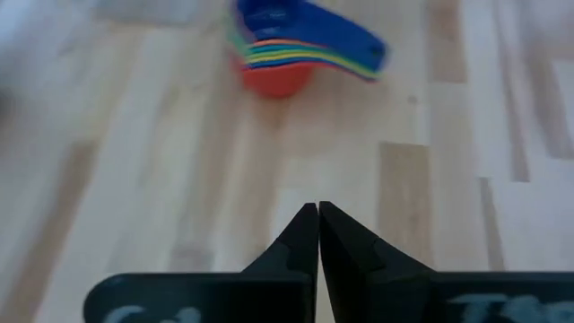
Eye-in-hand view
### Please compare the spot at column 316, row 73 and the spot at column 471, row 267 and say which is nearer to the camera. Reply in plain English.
the spot at column 471, row 267

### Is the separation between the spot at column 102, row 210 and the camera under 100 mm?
no

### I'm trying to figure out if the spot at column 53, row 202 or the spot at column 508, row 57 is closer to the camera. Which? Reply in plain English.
The spot at column 53, row 202, by the look of it.

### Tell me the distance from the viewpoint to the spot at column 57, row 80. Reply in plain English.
307 mm, roughly.

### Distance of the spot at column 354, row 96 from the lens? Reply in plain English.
291 mm.

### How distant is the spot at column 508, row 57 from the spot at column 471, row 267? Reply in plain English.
Close to 225 mm.

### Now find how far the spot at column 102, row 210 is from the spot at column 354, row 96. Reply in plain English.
I get 258 mm.

